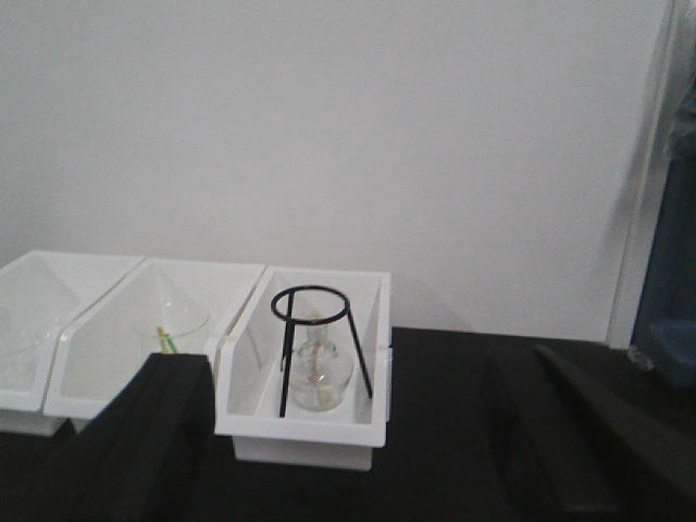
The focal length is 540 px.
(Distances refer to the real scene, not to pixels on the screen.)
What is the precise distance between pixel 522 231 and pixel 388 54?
0.901 feet

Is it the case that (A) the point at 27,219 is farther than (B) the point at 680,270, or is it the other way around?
(A) the point at 27,219

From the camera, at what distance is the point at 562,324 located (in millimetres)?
729

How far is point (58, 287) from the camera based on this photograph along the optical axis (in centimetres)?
70.9

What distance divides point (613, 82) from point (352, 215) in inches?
13.43

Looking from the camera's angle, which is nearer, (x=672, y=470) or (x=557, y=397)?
(x=672, y=470)

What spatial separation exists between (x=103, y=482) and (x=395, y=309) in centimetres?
68.6

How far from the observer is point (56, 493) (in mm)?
70

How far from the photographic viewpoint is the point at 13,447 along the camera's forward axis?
53.5 cm

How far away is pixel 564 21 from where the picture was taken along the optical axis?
23.55 inches

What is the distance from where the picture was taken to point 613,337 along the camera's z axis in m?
0.715

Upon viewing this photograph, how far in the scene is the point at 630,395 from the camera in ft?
2.046

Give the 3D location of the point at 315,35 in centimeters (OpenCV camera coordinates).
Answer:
(-3.9, -24.5, 63.0)

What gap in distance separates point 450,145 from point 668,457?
2.005ft

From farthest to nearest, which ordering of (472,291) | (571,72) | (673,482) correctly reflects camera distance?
(472,291) > (571,72) > (673,482)

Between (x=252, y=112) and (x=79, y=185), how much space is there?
26.5cm

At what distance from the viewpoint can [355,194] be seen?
0.693 meters

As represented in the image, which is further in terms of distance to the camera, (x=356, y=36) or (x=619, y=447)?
(x=356, y=36)

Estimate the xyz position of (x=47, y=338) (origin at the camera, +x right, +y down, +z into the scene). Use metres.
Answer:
(-0.292, 0.091, 0.525)

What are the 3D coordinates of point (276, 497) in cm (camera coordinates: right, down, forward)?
(-6.4, 22.6, 48.3)

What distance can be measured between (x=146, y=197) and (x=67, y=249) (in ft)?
0.498

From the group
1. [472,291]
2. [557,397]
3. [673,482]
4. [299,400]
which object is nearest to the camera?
[673,482]

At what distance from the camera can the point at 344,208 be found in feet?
2.303
